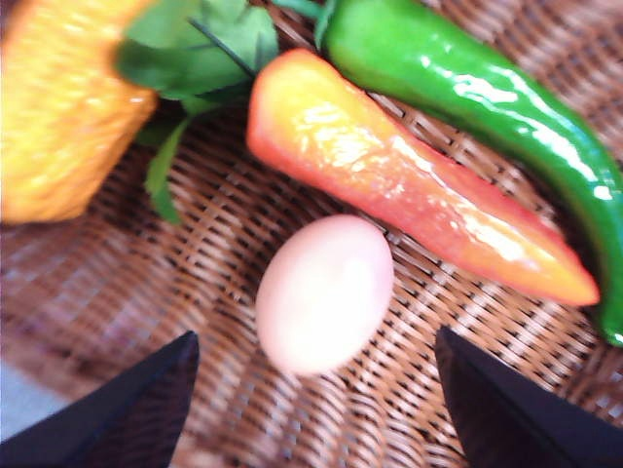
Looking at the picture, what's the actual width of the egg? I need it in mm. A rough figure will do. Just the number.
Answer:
43
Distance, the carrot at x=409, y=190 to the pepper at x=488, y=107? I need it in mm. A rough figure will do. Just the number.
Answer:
35
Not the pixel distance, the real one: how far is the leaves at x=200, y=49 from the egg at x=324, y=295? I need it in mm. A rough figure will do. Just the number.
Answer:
86
